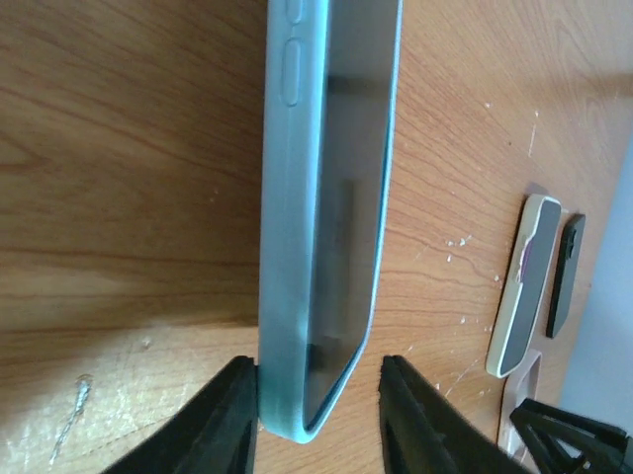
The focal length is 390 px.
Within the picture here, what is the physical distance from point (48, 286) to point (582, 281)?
0.683 metres

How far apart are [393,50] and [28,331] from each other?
0.124 m

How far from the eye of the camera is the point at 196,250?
0.343 feet

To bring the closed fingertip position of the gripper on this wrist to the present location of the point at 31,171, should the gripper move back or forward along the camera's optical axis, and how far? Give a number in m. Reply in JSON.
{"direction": "back", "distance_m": 0.020}

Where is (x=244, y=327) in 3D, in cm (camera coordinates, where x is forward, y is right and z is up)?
(12.2, -2.2, -2.8)

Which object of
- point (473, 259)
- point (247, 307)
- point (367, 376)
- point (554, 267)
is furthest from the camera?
point (554, 267)

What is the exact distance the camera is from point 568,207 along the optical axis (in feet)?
1.365

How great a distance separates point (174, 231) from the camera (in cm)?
9.9

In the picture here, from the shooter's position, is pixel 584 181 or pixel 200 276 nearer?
pixel 200 276

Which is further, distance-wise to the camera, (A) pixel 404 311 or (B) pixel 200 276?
(A) pixel 404 311

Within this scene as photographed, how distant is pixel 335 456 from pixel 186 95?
0.164 m

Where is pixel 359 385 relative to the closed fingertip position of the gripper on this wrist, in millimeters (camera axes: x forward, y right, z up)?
(84, 20, -34)

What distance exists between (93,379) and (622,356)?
802mm

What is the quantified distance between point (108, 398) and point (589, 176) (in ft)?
1.799

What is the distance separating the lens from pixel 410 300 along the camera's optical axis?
7.80 inches

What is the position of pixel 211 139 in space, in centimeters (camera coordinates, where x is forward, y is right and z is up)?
(10.1, -2.7, 2.6)

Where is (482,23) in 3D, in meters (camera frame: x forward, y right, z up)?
(0.194, 0.086, 0.109)

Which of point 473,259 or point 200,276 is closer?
point 200,276

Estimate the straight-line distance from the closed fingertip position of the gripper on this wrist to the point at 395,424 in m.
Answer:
0.023

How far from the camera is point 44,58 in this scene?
73 millimetres

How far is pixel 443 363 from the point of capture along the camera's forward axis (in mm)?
248

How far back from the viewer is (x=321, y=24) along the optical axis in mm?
71

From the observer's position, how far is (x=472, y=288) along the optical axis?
0.845ft

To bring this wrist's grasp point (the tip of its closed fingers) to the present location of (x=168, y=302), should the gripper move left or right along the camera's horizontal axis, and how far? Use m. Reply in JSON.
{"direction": "left", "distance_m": 0.040}

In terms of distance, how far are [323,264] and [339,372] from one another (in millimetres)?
41

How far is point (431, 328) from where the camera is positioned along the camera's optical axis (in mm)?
223

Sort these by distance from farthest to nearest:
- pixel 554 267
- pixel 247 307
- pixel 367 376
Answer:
pixel 554 267 → pixel 367 376 → pixel 247 307
